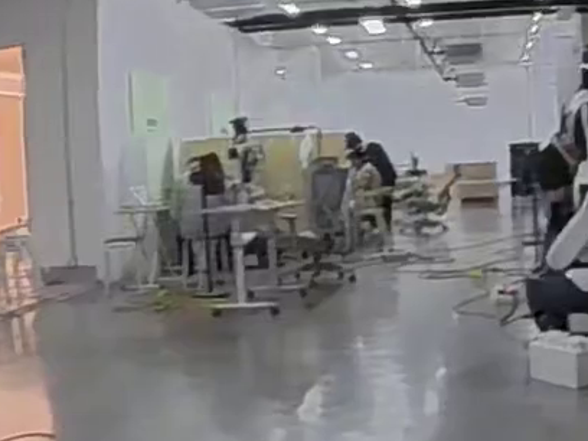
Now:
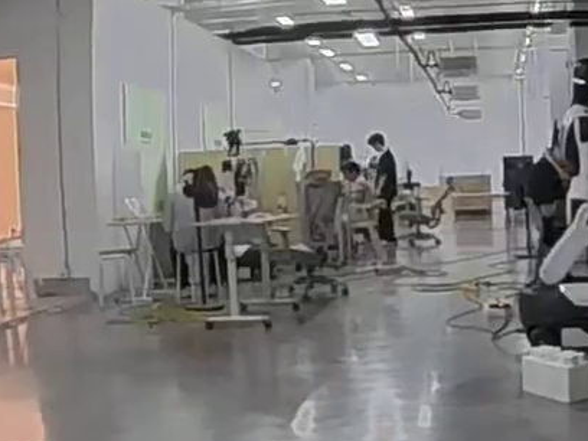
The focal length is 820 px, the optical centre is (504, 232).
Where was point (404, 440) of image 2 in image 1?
[410, 425]
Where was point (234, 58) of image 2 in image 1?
[239, 46]
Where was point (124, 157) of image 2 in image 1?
[130, 145]
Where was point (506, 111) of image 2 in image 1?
[512, 98]
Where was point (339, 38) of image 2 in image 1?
[345, 25]
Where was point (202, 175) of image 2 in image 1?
[208, 162]
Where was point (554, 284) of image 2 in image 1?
[561, 270]
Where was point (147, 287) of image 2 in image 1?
[154, 274]
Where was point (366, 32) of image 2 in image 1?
[373, 19]
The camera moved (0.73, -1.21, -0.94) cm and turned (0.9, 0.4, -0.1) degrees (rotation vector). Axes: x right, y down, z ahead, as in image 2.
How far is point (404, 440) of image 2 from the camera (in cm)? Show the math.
Match in image 1: (410, 425)
Lens distortion: small
Corrected for the turn = (410, 425) rotated by (-0.9, -0.4, 0.1) degrees = (403, 439)
Parallax in x = 403 − 404 = -1 px, too small to triangulate
Depth ≈ 309.3 cm
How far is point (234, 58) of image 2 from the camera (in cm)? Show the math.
Match in image 1: (239, 46)
Lens distortion: too large to triangulate
Depth ≈ 760.8 cm
